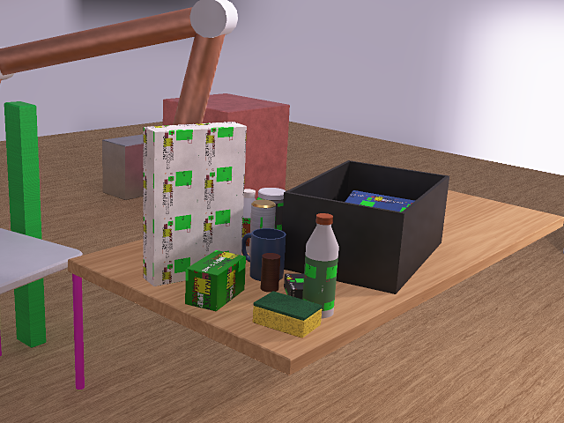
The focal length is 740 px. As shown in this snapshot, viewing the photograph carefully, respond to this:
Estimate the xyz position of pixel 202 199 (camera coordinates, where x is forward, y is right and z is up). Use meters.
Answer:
(1.461, -0.158, 0.024)

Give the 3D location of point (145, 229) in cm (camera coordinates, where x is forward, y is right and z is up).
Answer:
(145.2, -26.8, -3.6)

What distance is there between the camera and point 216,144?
1446 millimetres

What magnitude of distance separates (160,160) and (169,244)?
171 millimetres

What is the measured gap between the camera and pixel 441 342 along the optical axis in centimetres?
282.3

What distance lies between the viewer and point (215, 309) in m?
1.356

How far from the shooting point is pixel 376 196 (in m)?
1.767

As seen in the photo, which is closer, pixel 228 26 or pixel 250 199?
pixel 228 26

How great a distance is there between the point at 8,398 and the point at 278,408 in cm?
83.9

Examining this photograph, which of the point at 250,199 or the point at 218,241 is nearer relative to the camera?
the point at 218,241

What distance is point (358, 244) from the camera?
1.491 meters

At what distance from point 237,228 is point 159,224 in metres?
0.180

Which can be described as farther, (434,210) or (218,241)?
(434,210)

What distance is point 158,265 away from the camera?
1.445 m

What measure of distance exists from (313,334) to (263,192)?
0.507m

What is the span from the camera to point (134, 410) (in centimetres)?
226.4

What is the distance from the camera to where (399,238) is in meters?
1.449
